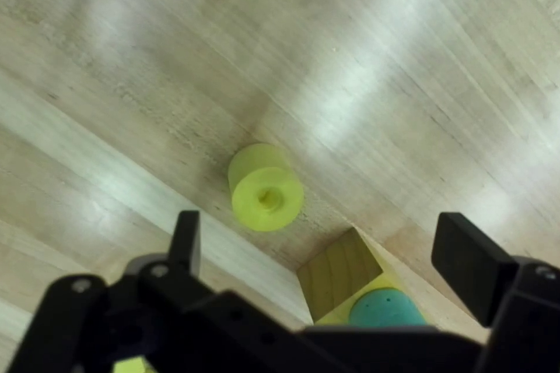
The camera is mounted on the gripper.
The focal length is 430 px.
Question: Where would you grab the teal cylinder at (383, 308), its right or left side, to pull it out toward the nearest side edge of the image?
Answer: Right.

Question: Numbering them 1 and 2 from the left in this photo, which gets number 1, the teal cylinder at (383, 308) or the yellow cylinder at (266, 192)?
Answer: The yellow cylinder.

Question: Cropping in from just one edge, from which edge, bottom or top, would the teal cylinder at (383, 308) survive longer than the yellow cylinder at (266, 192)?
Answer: Top.

